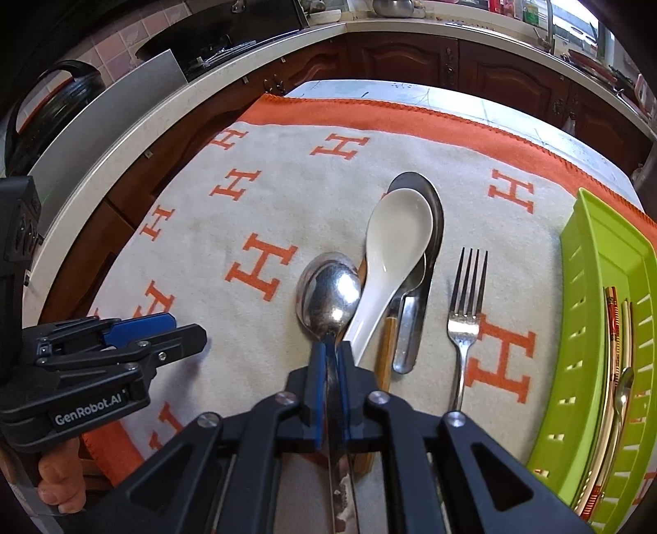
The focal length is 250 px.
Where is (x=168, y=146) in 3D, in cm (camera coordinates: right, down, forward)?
(-24.3, -20.6, 28.1)

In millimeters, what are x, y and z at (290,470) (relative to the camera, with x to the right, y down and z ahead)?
(-21, 101, 107)

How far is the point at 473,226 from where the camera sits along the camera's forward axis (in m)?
0.155

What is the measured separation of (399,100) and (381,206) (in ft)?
0.819

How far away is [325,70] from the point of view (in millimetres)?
512

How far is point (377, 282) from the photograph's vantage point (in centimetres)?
14.1

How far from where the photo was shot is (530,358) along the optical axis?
108 millimetres

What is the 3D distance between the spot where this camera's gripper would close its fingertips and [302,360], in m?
0.019

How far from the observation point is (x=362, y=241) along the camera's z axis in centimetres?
16.5

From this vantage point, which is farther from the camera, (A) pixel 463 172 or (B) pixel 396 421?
(A) pixel 463 172

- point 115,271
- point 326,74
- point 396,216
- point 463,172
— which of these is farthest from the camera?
point 326,74

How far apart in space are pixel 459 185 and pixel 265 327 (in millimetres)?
183

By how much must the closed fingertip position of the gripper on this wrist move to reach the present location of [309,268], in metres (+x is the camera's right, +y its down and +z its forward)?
(-0.014, -0.046, 0.031)

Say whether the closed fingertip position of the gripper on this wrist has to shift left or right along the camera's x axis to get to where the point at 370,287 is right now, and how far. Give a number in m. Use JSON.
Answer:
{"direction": "right", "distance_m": 0.022}

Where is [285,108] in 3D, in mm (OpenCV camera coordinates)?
(-63, -251, 293)

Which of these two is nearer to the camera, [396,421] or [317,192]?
[396,421]

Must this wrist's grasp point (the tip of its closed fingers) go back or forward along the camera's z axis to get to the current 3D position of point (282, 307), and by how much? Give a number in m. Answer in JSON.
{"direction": "forward", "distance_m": 0.025}

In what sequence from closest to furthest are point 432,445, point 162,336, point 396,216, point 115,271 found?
point 432,445 < point 162,336 < point 396,216 < point 115,271

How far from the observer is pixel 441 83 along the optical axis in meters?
0.518

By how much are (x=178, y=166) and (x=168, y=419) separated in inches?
14.17

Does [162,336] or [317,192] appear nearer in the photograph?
[162,336]

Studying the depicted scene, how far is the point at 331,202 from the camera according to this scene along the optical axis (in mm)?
187

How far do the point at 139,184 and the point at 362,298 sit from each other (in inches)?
13.92

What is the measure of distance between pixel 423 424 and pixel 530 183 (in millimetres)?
230

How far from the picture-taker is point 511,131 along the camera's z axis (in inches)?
8.36

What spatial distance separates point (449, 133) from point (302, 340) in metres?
0.248

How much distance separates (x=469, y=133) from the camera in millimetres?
206
